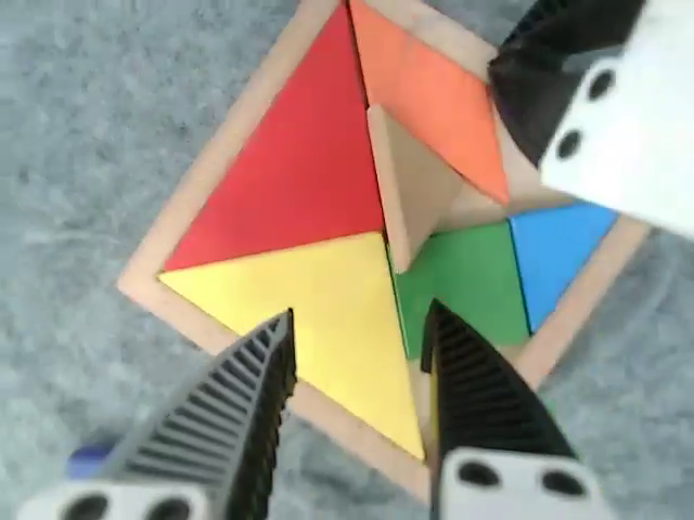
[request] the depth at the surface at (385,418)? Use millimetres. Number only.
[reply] 148
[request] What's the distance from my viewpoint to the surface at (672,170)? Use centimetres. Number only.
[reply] 6.7
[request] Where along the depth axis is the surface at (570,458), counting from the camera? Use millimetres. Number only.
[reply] 78
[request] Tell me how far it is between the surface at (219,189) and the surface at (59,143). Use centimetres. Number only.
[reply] 5.9
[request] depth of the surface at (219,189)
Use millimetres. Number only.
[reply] 156
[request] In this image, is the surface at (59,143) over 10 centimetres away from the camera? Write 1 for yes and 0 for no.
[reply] 1
